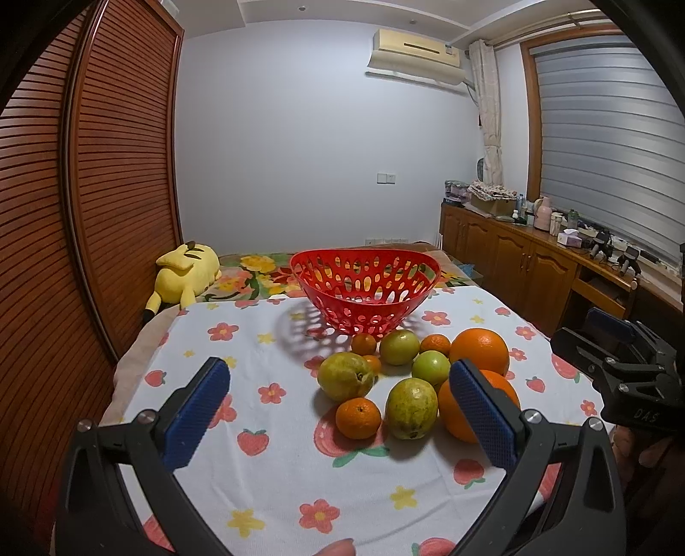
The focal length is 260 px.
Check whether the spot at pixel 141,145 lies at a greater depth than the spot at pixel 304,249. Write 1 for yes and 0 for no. 0
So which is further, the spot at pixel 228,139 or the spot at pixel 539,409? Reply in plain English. Checking the spot at pixel 228,139 against the spot at pixel 539,409, the farther from the camera turns out to be the spot at pixel 228,139.
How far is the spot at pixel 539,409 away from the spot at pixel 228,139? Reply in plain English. The distance separating the spot at pixel 539,409 and the spot at pixel 228,139 is roughly 238.9 centimetres.
